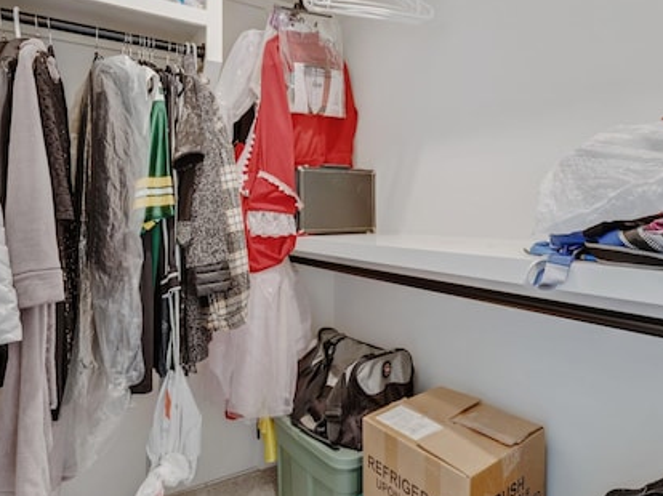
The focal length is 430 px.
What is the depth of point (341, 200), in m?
1.64
